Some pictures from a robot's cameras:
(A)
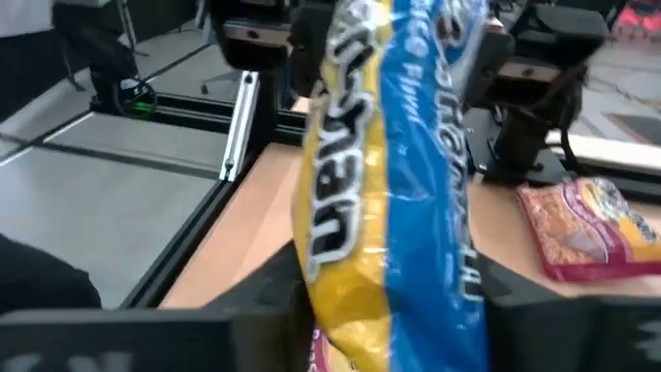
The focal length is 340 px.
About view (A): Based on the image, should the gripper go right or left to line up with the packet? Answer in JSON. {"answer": "right"}
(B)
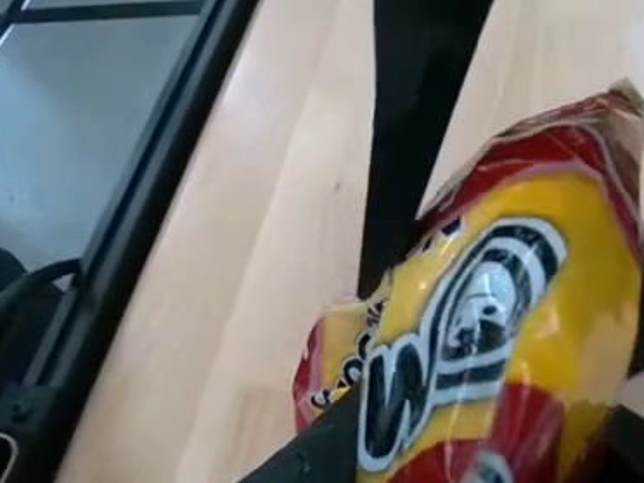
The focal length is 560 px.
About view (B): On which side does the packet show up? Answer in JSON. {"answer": "right"}
